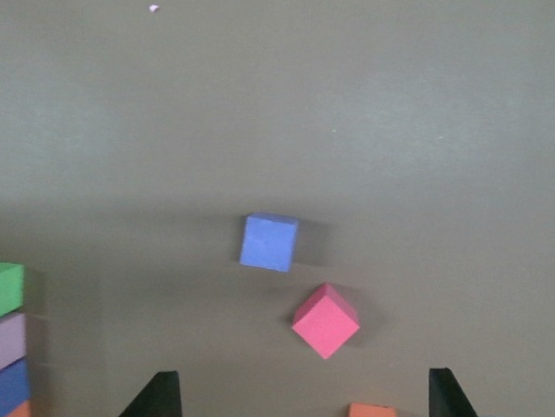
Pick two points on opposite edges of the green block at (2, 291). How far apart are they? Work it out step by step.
Physical size ~ 6.8 cm
Edges: (2, 263), (2, 315)
Size in pixels = 315 - 263 = 52 px
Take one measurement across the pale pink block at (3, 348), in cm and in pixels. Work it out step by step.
Physical size ~ 6.7 cm
Edges: (3, 316), (3, 367)
Size in pixels = 367 - 316 = 51 px
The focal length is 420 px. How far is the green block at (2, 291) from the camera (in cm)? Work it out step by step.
Depth = focal length * physical size / size in pixels = 420 * 6.8 / 52 = 54.9 cm
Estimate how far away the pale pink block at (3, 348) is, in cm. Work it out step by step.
Depth = focal length * physical size / size in pixels = 420 * 6.7 / 51 = 55.2 cm
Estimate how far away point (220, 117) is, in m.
0.541
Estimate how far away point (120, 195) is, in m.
0.556
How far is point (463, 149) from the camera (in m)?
0.543
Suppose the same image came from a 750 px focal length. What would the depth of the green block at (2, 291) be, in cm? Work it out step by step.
Depth = focal length * physical size / size in pixels = 750 * 6.8 / 52 = 98.1 cm
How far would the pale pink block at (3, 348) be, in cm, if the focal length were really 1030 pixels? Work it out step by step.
Depth = focal length * physical size / size in pixels = 1030 * 6.7 / 51 = 135.3 cm
